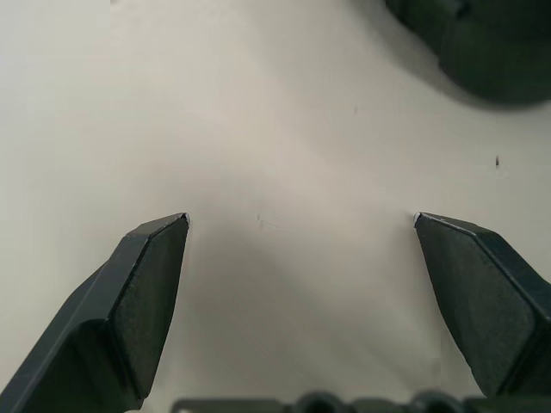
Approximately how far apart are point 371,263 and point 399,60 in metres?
0.077

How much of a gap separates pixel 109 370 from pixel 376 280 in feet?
0.234

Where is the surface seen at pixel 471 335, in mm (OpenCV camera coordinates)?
(44, 29, 76)

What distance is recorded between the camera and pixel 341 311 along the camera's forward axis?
97 mm

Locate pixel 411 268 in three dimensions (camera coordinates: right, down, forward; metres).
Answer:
(0.040, 0.018, 0.100)

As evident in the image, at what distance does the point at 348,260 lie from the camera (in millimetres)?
101

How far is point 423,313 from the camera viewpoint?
9.6 centimetres

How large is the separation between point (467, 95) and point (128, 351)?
12.6 cm

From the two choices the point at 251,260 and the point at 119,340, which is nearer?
the point at 119,340

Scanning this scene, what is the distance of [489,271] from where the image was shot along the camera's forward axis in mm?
69

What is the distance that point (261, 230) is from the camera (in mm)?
107

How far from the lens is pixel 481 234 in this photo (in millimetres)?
75

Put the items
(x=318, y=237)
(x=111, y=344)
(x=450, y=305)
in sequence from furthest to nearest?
(x=318, y=237) > (x=450, y=305) > (x=111, y=344)

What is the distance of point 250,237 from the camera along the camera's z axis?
0.107m

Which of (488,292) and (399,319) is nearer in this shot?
(488,292)

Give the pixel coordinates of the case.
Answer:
(483,42)

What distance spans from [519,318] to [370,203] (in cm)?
5.2

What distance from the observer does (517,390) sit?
0.063 metres
